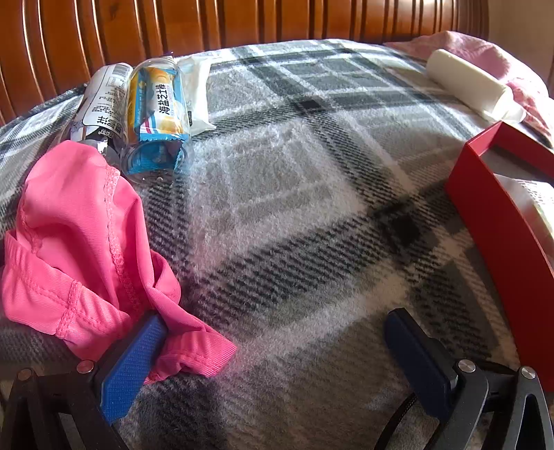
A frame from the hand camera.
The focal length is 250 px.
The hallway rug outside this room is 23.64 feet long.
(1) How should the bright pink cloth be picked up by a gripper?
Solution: Pinch a raised fold gently
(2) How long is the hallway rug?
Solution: 23.64 feet
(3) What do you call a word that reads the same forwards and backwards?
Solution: A palindrome
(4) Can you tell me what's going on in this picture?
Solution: A gripper's two fingers reach over a plaid-covered surface holding a bright pink cloth, some packaged items, a white bottle and a red box, with a wooden panel behind.
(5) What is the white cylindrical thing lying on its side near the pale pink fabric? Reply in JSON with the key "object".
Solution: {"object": "bottle"}
(6) From the camera's point of view, how much farther is point x=136, y=57 than the red container at x=492, y=222 (millimeters)? Number only.
Solution: 225
